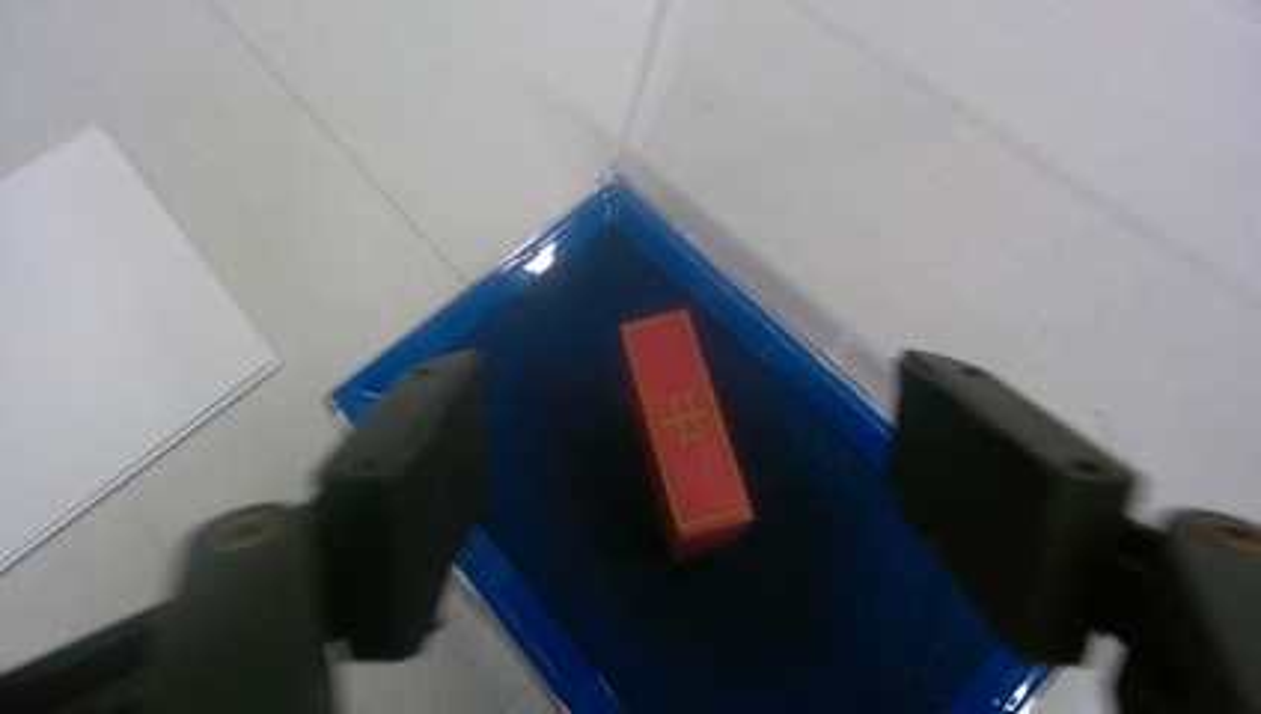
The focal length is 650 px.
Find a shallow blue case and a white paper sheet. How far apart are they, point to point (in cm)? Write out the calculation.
Shallow blue case: at (822, 620), depth: about 11.8 cm
White paper sheet: at (132, 349), depth: about 16.2 cm
Offset across the image: about 16.9 cm
Depth offset = 16.2 - 11.8 = 4.4 cm
Distance = sqrt(offset across the image^2 + depth offset^2) = sqrt(16.9^2 + 4.4^2) = 17.5 cm
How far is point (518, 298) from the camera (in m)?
0.146
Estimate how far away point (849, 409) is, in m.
0.131
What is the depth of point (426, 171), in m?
0.181
